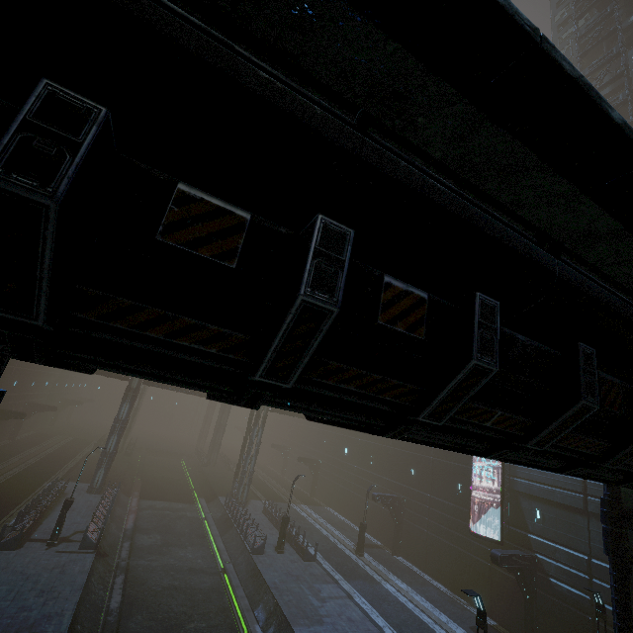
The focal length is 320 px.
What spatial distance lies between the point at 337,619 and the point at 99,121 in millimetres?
24270

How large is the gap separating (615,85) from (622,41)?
14.9ft

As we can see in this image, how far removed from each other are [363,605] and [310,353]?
83.1 feet

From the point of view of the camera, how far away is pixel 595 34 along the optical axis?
41.6 meters

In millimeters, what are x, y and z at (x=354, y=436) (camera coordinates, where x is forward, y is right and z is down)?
(41156, 4952, 15627)

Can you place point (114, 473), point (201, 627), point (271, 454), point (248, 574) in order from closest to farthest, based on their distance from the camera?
point (201, 627)
point (248, 574)
point (114, 473)
point (271, 454)

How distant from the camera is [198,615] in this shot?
1734cm

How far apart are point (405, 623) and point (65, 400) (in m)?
64.7

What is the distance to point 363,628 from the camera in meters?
17.4

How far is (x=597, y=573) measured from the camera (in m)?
17.5

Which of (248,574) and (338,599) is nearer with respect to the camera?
(338,599)

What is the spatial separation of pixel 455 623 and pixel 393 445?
15.5 m

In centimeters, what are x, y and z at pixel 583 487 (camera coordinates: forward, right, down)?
(1922, 1619, 1036)

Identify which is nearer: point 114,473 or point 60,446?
point 114,473

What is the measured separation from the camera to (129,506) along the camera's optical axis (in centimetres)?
2872

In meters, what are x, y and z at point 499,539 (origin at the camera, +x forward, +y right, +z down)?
(21.95, 12.73, 15.47)

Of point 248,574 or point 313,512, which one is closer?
point 248,574

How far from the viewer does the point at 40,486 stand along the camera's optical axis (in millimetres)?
27844

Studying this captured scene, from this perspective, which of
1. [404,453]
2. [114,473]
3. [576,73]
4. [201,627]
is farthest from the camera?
[114,473]

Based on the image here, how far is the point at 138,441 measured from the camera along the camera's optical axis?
59.6 m

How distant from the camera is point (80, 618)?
48.1 feet

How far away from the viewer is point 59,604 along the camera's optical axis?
1442cm

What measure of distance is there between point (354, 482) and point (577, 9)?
254 ft
